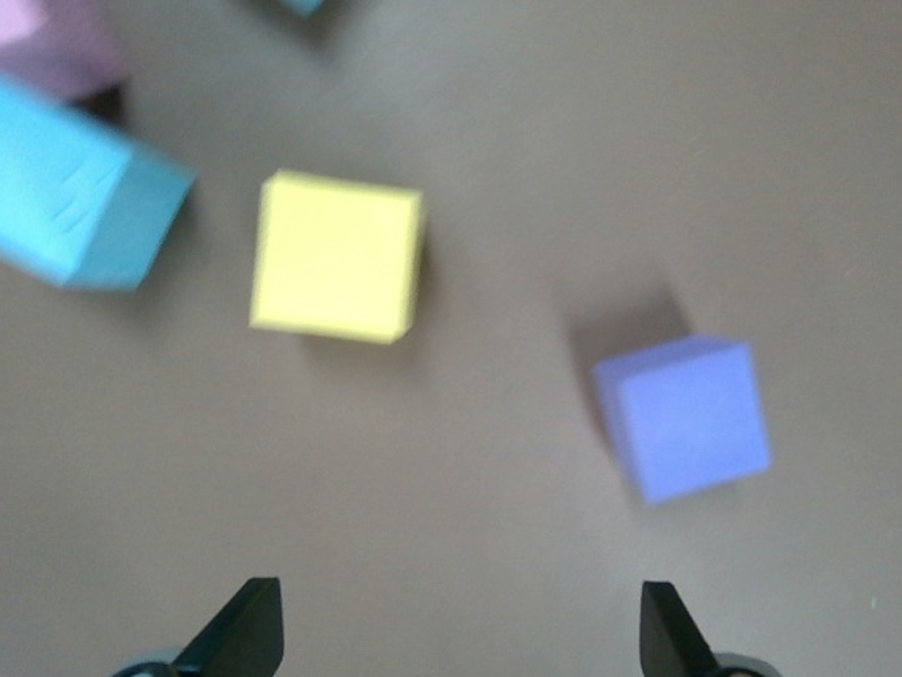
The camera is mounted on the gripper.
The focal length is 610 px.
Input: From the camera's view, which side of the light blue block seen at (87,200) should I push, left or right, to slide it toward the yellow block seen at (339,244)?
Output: left
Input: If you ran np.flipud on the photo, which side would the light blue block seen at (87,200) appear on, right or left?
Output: left
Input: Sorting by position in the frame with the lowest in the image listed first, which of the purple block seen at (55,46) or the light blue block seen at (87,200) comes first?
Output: the light blue block
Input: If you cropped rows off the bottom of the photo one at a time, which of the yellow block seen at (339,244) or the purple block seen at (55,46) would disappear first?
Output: the yellow block
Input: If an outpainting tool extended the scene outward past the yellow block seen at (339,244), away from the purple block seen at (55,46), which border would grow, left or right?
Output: right
